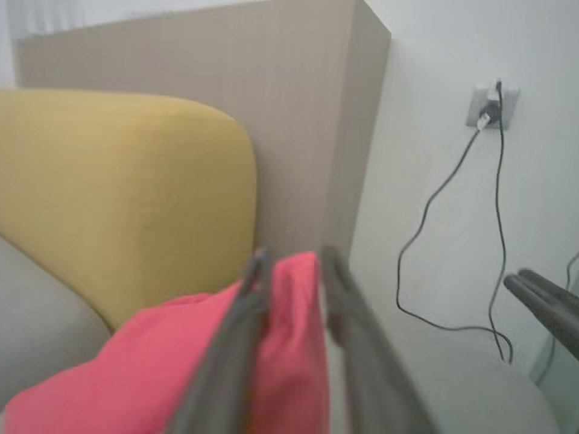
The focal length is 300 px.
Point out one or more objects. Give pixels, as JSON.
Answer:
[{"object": "garment", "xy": [163, 361]}]

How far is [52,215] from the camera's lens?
593 mm

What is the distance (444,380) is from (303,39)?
641mm

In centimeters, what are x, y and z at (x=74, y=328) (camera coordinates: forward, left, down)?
(46.5, 34.8, 18.0)

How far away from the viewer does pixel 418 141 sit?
2.460 feet

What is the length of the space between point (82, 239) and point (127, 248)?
0.129 meters

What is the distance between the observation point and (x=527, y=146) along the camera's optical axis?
640mm

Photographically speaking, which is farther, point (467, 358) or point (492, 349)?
point (492, 349)

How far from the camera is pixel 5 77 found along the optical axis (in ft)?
4.554

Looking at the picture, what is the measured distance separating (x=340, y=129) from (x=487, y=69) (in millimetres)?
377

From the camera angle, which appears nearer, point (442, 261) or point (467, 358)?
point (467, 358)

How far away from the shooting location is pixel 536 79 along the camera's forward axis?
61.0 centimetres

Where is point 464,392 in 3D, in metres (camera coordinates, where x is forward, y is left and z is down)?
(0.370, -0.233, 0.234)

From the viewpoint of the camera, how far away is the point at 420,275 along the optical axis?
0.812 meters

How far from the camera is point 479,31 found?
64.5 cm

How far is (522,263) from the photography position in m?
0.680

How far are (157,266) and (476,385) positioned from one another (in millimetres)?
517

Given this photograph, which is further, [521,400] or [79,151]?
[79,151]
